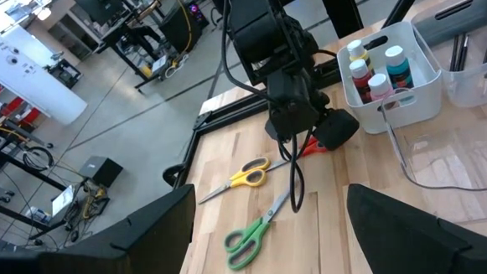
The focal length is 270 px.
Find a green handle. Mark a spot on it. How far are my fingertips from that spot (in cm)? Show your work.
Where the fingertips would meet: pixel (273, 193), depth ≈ 11.0 cm
Green handle: pixel (244, 253), depth ≈ 47.6 cm
Forward = object depth - fingertip depth = 47.6 - 11.0 = 36.6 cm
Right of the fingertips ≈ -1.7 cm
Down from the fingertips ≈ 16.9 cm
Straight-line distance = sqrt(forward^2 + right^2 + down^2) = sqrt(36.6^2 + (-1.7)^2 + 16.9^2) = 40.3 cm
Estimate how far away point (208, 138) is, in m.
0.793
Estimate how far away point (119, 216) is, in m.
2.531
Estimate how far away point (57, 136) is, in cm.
524.8
